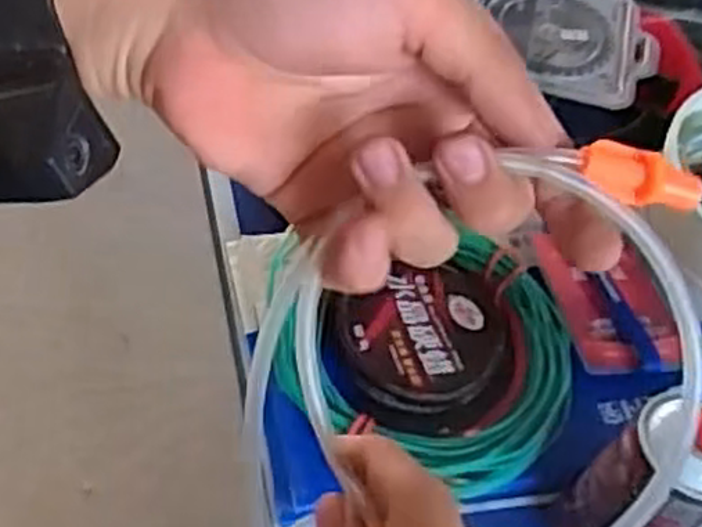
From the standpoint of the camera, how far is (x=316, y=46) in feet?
0.81

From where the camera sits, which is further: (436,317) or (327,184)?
(436,317)

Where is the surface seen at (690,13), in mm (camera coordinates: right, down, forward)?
(333, -254, 990)

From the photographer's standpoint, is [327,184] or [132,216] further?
[132,216]

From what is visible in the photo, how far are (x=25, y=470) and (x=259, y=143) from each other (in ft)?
4.32

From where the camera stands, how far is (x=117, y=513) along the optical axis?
1.43m

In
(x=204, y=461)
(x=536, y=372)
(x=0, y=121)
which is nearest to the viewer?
(x=0, y=121)

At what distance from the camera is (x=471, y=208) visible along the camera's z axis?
0.871 ft

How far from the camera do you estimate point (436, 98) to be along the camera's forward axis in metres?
0.28

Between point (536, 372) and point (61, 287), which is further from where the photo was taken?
point (61, 287)

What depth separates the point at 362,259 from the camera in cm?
25.8

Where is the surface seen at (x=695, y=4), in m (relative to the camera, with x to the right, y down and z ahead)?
(0.345, -0.267, 1.009)

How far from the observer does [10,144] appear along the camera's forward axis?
250mm

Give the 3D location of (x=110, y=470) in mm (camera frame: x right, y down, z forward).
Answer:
(-377, 323, 1463)

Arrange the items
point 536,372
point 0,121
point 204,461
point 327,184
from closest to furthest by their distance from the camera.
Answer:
point 0,121, point 327,184, point 536,372, point 204,461

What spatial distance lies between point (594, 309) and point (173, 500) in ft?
2.87

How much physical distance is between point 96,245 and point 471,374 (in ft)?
3.33

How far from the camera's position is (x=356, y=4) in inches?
9.53

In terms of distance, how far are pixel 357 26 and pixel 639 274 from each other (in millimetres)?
617

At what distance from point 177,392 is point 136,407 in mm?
72

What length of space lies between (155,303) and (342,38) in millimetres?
1379

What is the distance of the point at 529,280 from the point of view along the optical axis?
78.0 centimetres

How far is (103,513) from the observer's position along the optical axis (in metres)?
1.42
